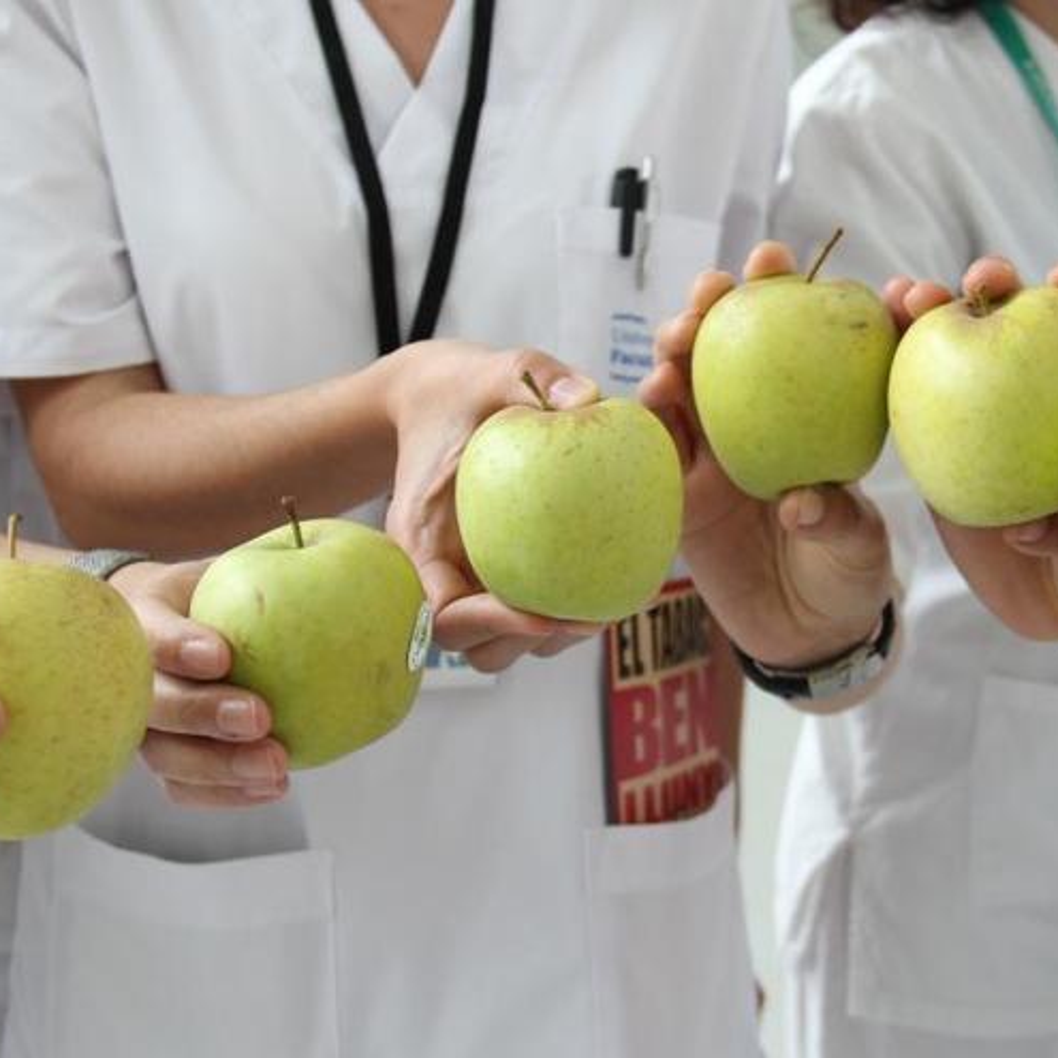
If you measured from the camera, would the wristwatch at (826, 670) or the small apple at (39, 691) be closer?
small apple
Pixel (838, 614) is how far from the camera? I need it in centimetres. A rough figure will do. Number only.
97
Which of pixel (1044, 847) and pixel (520, 383) is at the greater distance from the camera?
pixel (1044, 847)
